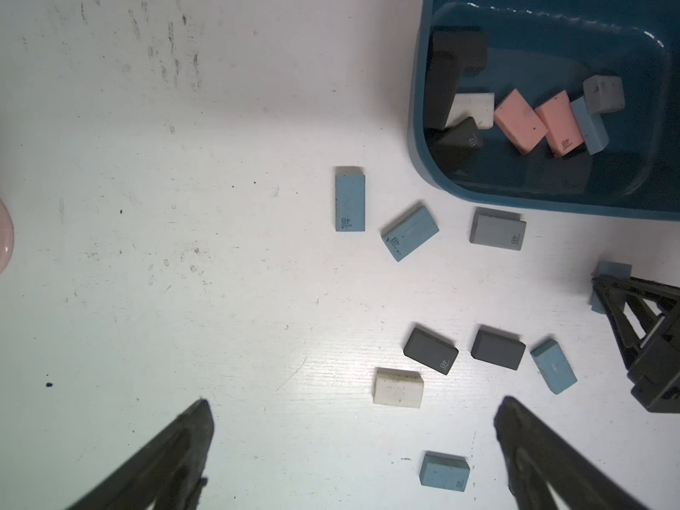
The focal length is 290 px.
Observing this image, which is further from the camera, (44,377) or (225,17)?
(44,377)

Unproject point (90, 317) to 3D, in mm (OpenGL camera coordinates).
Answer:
(-212, -50, -258)

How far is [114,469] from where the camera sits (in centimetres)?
27.8

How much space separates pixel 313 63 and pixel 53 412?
361 millimetres

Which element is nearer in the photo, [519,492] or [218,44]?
[519,492]

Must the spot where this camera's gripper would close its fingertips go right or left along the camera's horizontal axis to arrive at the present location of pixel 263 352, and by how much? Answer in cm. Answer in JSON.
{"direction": "left", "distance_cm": 7.4}

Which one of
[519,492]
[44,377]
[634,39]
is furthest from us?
[44,377]

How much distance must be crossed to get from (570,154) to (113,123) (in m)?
0.381

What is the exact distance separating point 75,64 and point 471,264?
35.4 cm

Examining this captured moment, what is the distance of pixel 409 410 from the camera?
0.273m

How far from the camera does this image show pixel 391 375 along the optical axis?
0.266 meters

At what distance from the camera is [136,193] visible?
0.244 meters

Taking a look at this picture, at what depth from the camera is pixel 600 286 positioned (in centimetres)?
24.2

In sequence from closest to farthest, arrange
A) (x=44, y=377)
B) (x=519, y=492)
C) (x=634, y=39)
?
1. (x=519, y=492)
2. (x=634, y=39)
3. (x=44, y=377)

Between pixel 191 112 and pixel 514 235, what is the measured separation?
0.286 meters

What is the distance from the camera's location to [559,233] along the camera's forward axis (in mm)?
251

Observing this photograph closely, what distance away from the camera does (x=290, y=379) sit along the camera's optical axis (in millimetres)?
267

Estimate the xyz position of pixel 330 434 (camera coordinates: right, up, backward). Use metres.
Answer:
(-0.008, -0.160, -0.275)

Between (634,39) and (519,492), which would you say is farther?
(634,39)

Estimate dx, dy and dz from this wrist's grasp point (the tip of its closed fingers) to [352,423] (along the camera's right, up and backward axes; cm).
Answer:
(0.7, -10.1, -17.8)

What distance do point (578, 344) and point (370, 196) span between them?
244 mm

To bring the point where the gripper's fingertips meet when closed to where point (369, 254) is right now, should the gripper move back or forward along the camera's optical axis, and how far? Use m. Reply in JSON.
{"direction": "forward", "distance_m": 0.157}

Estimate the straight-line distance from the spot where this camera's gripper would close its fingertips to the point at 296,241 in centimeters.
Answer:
17.1

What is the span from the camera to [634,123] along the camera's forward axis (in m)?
0.236

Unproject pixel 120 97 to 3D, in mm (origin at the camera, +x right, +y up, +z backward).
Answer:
(-171, 116, -234)

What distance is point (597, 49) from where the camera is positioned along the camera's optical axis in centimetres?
22.6

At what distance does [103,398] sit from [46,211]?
0.156 metres
